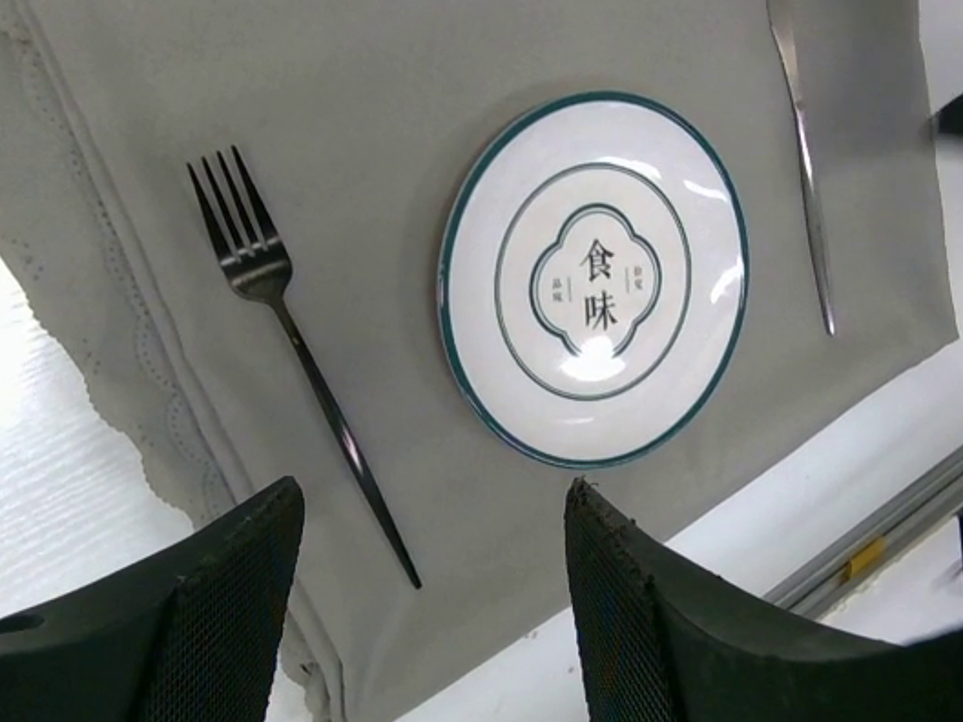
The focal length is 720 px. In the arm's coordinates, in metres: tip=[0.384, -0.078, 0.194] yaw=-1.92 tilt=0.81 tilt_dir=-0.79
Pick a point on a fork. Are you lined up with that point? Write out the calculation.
Fork: pixel (298, 358)
Spot straight below the gripper: (279, 387)
Offset right in the picture ≈ 0.009 m
Offset up in the picture ≈ 0.012 m
Picture right, in the arm's axes = (cos(yaw), sin(yaw)) = (cos(-1.92), sin(-1.92)) = (-0.342, -0.940)
Picture up, in the arm's axes = (-sin(yaw), cos(yaw)) = (0.940, -0.342)
Move = offset right × picture right + offset up × picture up = 0.009 × (-0.342, -0.940) + 0.012 × (0.940, -0.342) = (0.008, -0.013) m
Goal = tip + move = (0.384, -0.078) + (0.008, -0.013) = (0.392, -0.091) m
Length of the move = √(0.008² + (-0.013)²) = 0.015 m
Lined up (within 0.02 m)? 0.015 < 0.02, so yes
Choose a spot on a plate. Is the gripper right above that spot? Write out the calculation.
Plate: pixel (593, 276)
Spot straight below the gripper: (279, 387)
Offset right in the picture ≈ 0.157 m
Offset up in the picture ≈ 0.048 m
Picture right, in the arm's axes = (cos(yaw), sin(yaw)) = (cos(-1.92), sin(-1.92)) = (-0.342, -0.940)
Picture up, in the arm's axes = (-sin(yaw), cos(yaw)) = (0.940, -0.342)
Move = offset right × picture right + offset up × picture up = 0.157 × (-0.342, -0.940) + 0.048 × (0.940, -0.342) = (-0.009, -0.164) m
Goal = tip + move = (0.384, -0.078) + (-0.009, -0.164) = (0.375, -0.242) m
Length of the move = √((-0.009)² + (-0.164)²) = 0.164 m
Lined up (within 0.02 m)? 0.164 ≥ 0.02, so no
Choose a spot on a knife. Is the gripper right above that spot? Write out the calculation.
Knife: pixel (805, 148)
Spot straight below the gripper: (279, 387)
Offset right in the picture ≈ 0.298 m
Offset up in the picture ≈ 0.121 m
Picture right, in the arm's axes = (cos(yaw), sin(yaw)) = (cos(-1.92), sin(-1.92)) = (-0.342, -0.940)
Picture up, in the arm's axes = (-sin(yaw), cos(yaw)) = (0.940, -0.342)
Move = offset right × picture right + offset up × picture up = 0.298 × (-0.342, -0.940) + 0.121 × (0.940, -0.342) = (0.012, -0.322) m
Goal = tip + move = (0.384, -0.078) + (0.012, -0.322) = (0.396, -0.400) m
Length of the move = √(0.012² + (-0.322)²) = 0.322 m
Lined up (within 0.02 m)? 0.322 ≥ 0.02, so no
